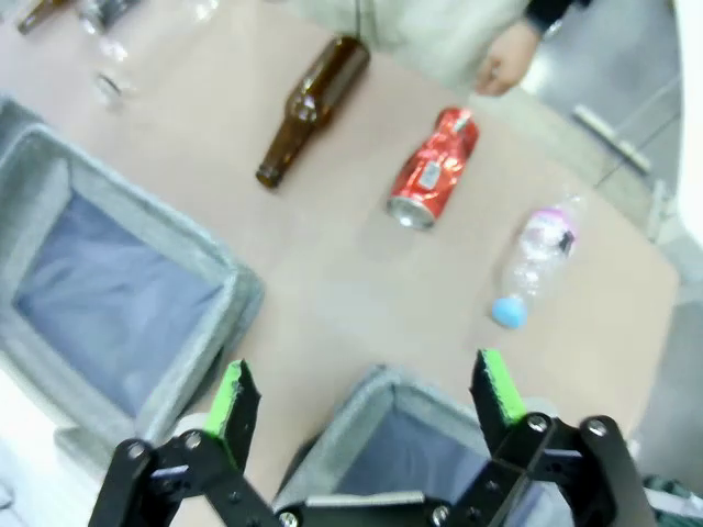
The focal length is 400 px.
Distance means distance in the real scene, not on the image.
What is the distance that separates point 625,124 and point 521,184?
153.8 centimetres

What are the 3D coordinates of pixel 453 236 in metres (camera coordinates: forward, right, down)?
(0.405, 0.105, -0.036)

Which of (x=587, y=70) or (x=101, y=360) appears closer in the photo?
(x=101, y=360)

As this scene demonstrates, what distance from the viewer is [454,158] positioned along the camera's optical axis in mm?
375

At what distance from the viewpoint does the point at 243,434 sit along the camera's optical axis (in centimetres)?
12.1

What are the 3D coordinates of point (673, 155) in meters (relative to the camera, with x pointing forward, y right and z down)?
(1.389, 1.526, -0.550)

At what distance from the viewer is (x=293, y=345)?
0.37m

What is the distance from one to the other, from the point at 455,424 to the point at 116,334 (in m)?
0.34

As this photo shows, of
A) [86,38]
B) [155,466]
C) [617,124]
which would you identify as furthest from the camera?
[617,124]

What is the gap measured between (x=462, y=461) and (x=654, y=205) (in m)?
1.68

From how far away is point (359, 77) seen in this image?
17.24 inches

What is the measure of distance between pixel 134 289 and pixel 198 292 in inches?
2.74

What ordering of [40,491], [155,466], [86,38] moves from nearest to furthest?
[155,466]
[40,491]
[86,38]

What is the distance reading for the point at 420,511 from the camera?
2.96 inches

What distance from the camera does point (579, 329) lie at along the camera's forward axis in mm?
396

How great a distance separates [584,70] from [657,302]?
1542mm

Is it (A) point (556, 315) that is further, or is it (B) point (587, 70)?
(B) point (587, 70)

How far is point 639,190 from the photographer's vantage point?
55.68 inches

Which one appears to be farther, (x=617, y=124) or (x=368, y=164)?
(x=617, y=124)

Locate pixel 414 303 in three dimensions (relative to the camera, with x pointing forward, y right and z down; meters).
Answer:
(0.386, 0.061, 0.031)

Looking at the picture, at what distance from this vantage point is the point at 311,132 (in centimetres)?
38.0

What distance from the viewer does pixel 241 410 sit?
0.12m

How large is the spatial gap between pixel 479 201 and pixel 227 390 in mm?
363
